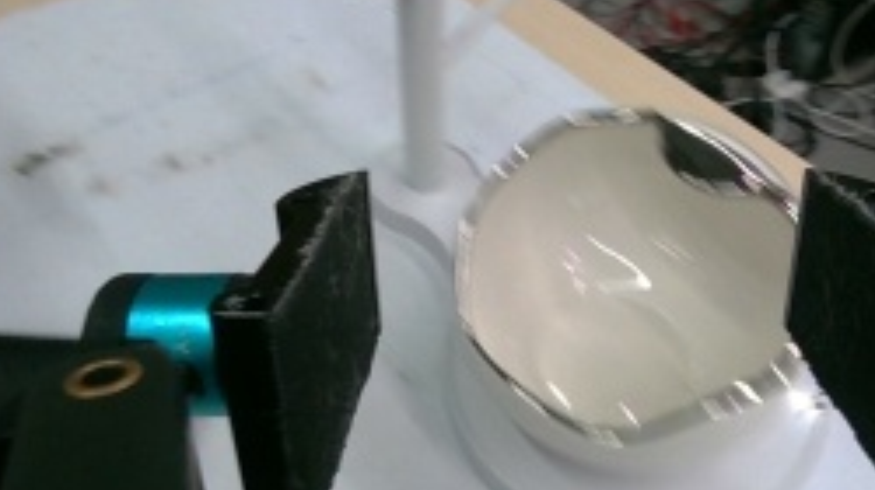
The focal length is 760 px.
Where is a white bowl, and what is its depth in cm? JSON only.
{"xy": [624, 232], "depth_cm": 32.4}
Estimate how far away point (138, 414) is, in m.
0.065
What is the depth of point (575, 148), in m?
0.296
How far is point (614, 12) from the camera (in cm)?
178.9
